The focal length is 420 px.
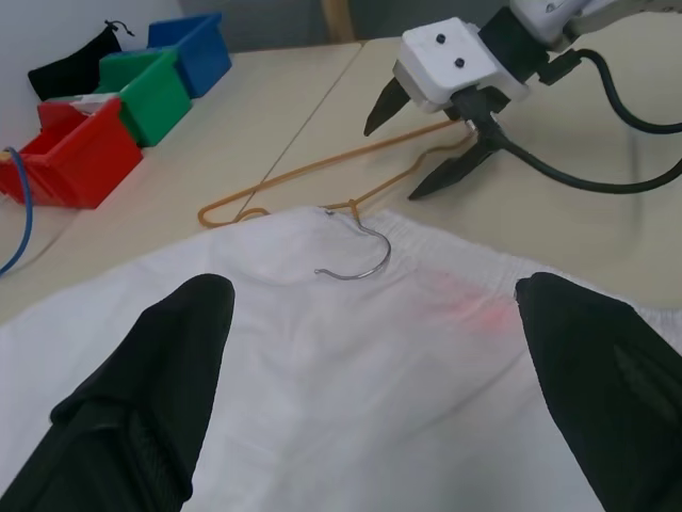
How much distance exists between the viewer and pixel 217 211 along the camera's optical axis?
0.412 m

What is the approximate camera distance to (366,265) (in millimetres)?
296

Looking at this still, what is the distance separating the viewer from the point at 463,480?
0.196 metres

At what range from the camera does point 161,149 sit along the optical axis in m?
0.539

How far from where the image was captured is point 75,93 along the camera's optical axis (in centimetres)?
60.4

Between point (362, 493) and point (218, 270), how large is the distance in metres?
0.192

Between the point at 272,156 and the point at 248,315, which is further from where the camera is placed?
the point at 272,156

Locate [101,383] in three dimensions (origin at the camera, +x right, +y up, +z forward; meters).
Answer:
(-0.035, -0.019, 0.061)

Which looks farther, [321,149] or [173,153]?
[173,153]

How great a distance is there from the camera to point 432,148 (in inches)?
15.36

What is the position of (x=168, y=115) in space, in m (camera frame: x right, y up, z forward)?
(-0.232, 0.191, 0.565)

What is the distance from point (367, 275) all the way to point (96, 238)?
12.33 inches

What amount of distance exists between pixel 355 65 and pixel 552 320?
21.55 inches

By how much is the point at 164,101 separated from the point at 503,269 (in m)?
0.492

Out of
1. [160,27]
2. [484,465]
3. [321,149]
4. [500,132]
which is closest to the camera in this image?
[484,465]

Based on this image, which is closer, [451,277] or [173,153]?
[451,277]

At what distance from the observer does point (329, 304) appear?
0.278 m

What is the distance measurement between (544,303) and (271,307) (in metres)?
0.220

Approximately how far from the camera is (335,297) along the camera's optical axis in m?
0.281

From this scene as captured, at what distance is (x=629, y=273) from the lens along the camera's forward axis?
259 millimetres

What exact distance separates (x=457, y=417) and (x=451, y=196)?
0.184m

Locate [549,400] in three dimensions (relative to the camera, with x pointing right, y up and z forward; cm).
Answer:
(4.3, -3.0, 8.5)

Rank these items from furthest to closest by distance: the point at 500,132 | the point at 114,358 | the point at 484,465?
the point at 500,132
the point at 484,465
the point at 114,358
